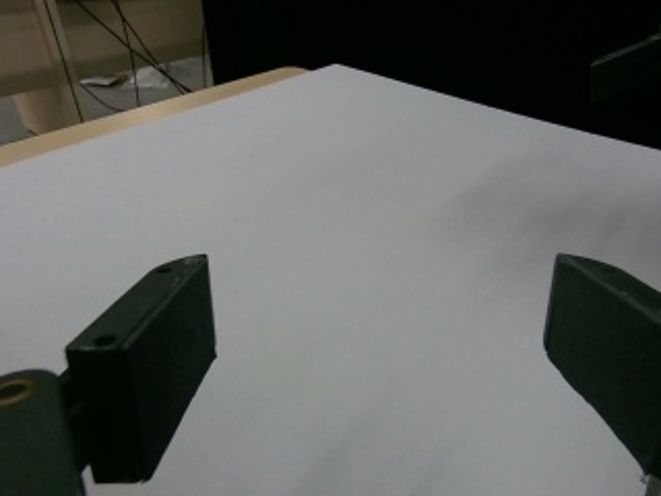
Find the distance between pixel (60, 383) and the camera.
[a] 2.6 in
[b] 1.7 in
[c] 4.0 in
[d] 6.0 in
a
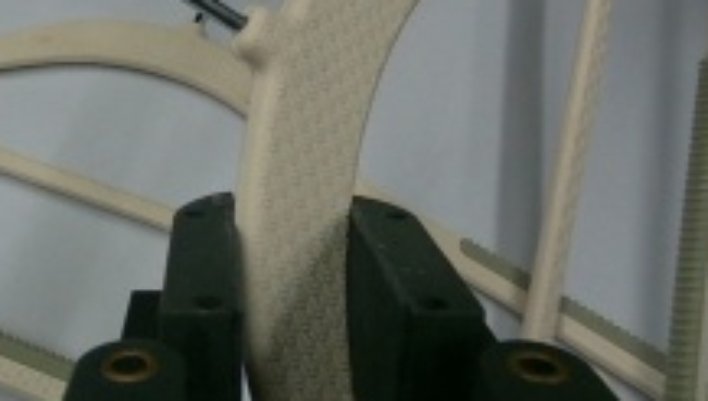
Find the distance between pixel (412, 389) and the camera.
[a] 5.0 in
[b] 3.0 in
b
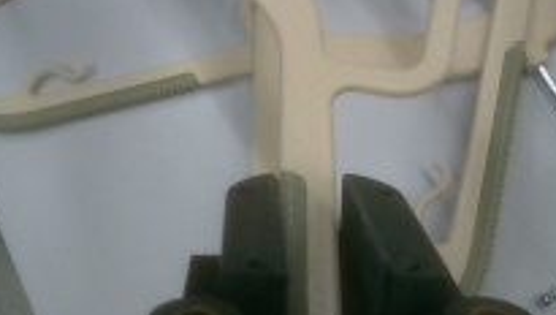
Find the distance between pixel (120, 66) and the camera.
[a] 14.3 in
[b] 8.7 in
b
